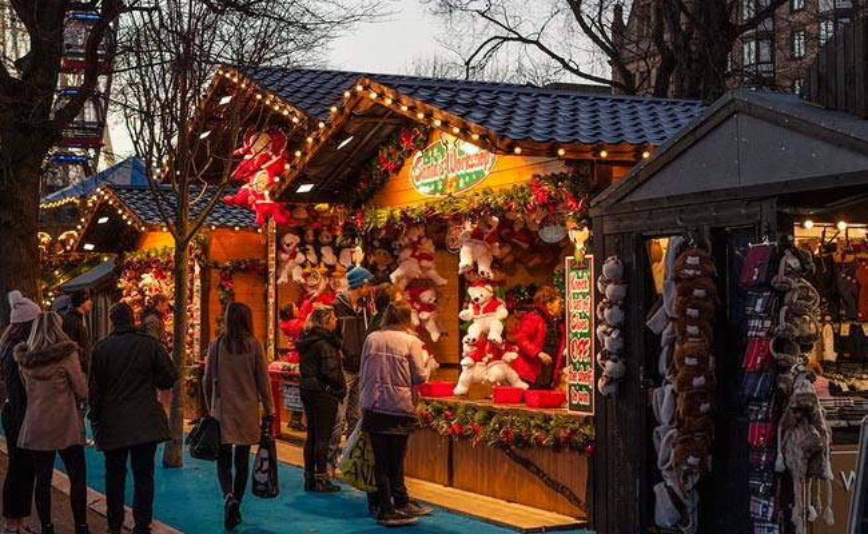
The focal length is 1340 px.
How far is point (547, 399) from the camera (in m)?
11.770
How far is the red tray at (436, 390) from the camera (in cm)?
1361.7
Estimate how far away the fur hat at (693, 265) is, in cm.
857.8
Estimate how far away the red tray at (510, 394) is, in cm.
1243.8
